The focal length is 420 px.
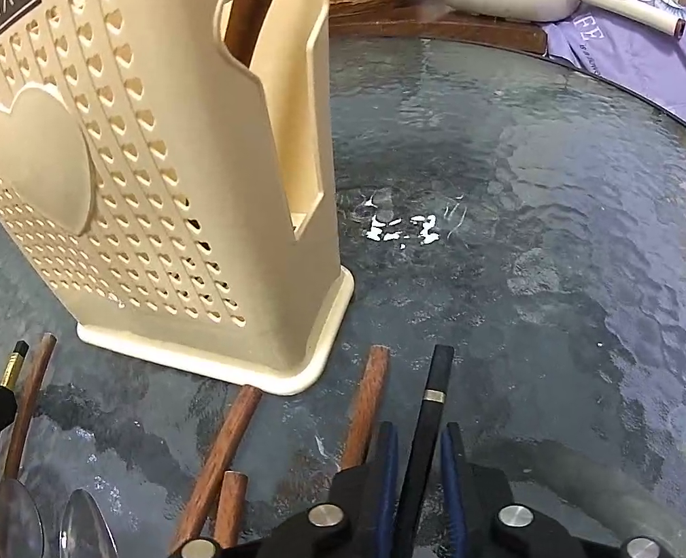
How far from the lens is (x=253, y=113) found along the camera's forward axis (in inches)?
3.25

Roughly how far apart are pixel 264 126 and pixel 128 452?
0.13m

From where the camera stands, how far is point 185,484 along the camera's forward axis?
0.414ft

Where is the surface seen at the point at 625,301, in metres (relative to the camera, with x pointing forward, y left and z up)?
(0.156, -0.124, -0.007)

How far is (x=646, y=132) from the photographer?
277 millimetres

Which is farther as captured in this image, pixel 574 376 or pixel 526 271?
pixel 526 271

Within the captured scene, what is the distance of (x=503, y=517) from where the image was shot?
6.7cm

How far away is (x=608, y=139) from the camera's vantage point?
26.4 centimetres

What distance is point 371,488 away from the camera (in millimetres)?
83

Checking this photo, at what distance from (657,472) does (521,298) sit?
0.09 metres

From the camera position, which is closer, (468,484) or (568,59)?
(468,484)

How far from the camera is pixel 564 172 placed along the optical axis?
9.14 inches

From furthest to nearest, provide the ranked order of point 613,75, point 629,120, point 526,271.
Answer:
1. point 613,75
2. point 629,120
3. point 526,271

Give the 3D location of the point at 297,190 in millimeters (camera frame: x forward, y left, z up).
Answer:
(125, 14, 27)

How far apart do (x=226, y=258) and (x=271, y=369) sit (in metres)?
0.05

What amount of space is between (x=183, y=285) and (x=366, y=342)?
73mm

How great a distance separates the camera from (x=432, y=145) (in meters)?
0.26
